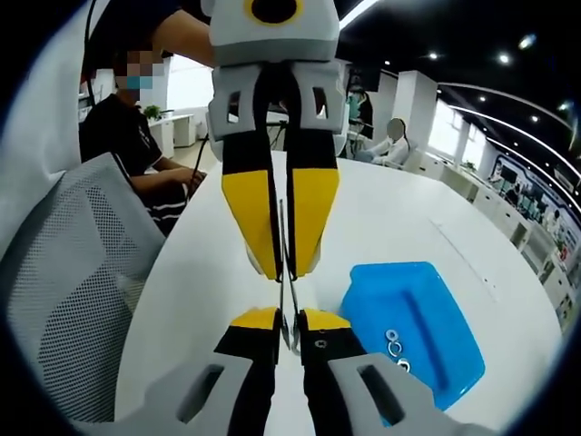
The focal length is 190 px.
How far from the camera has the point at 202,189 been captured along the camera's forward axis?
0.396 meters

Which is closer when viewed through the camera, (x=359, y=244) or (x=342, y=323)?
(x=342, y=323)

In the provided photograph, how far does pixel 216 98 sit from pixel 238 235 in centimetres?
21.7

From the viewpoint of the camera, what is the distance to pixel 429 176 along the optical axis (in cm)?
265.8

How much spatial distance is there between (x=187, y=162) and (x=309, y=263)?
10.630 ft

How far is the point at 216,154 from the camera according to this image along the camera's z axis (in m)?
0.091

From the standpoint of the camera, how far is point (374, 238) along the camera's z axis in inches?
12.63

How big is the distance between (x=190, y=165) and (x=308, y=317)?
3.023 m

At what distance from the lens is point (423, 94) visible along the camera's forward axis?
2.664 m

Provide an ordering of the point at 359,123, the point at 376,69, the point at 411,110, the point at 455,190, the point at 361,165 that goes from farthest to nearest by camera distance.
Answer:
the point at 411,110, the point at 455,190, the point at 359,123, the point at 376,69, the point at 361,165

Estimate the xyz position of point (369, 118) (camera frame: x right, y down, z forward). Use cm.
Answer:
(96.0, -129.5, 200.5)

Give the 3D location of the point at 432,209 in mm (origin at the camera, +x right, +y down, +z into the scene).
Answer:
(445, -42, 489)

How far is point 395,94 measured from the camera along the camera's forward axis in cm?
333.9

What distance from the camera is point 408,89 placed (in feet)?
9.171

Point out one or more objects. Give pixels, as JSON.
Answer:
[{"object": "thin tweezers", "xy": [284, 263]}]

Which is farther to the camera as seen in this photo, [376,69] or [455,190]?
[455,190]

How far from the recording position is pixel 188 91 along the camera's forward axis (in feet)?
10.550

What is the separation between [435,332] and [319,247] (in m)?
0.213
